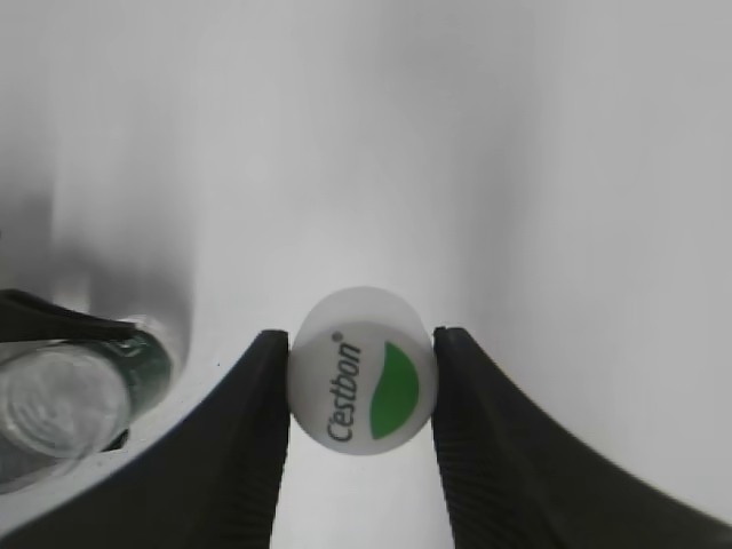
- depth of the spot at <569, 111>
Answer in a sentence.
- The spot at <569, 111> is at a depth of 12.8 in.
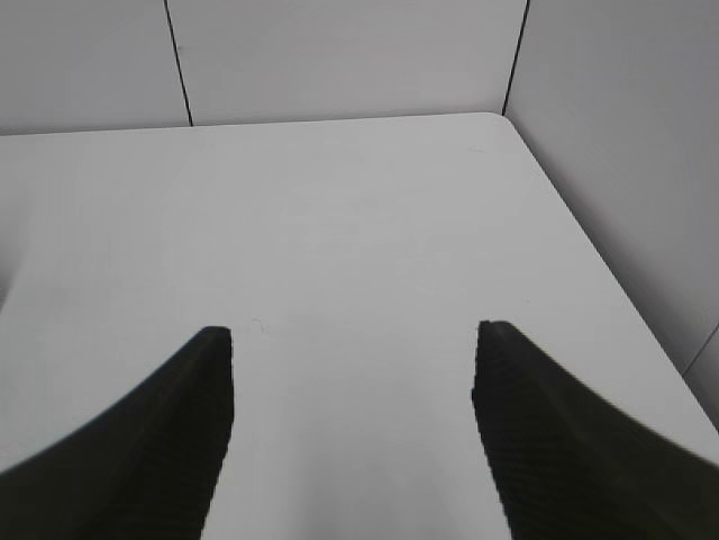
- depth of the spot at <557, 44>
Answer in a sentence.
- The spot at <557, 44> is at a depth of 22.6 in.
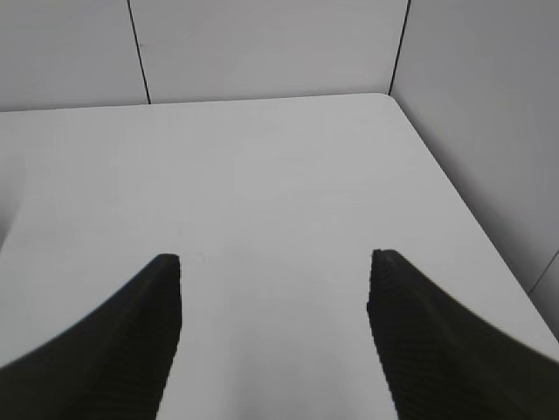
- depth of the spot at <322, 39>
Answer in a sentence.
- The spot at <322, 39> is at a depth of 24.9 in.
